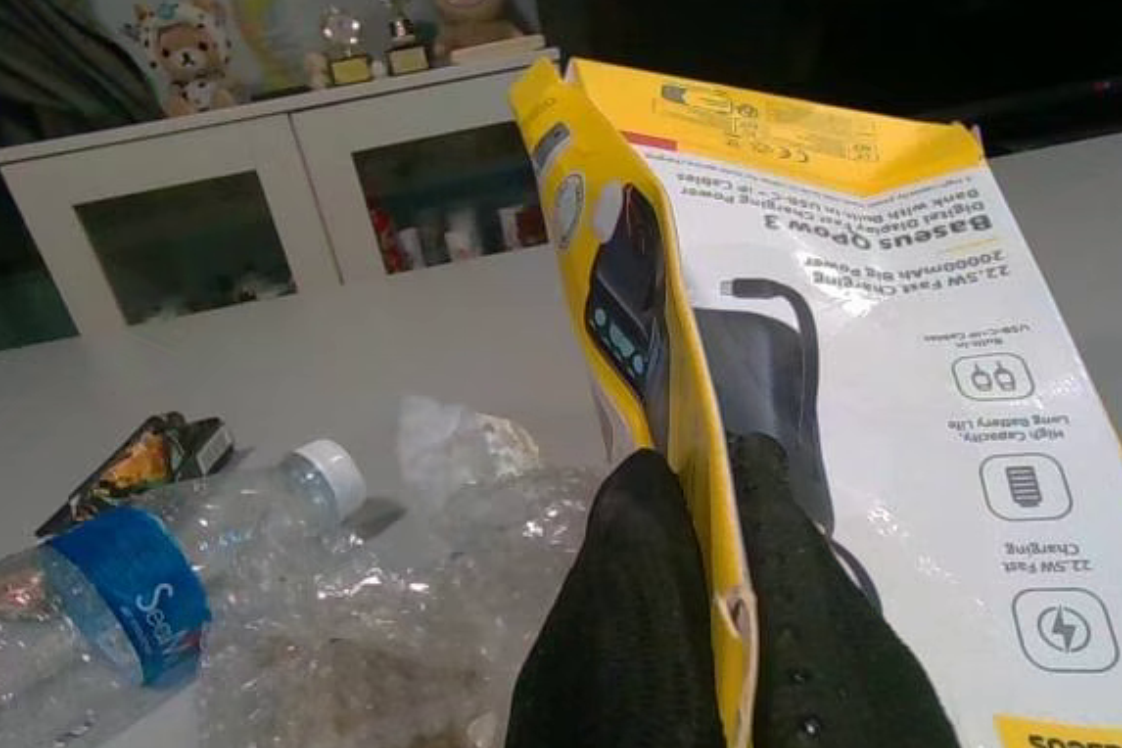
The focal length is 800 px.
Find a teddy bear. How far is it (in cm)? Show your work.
Location: (183, 36)
Edges: (148, 62), (231, 47)
Span in the image = √((231 - 148)² + (62 - 47)²) = 84 px
Real span ≈ 12.6 cm
Distance from the camera = focal length · real span / span in the image = 800 · 12.6 / 84 = 120.0 cm
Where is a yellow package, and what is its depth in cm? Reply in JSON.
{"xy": [819, 249], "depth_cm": 16.3}
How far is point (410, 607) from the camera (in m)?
0.18
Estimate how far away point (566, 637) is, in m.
0.07
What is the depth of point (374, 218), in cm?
112.5
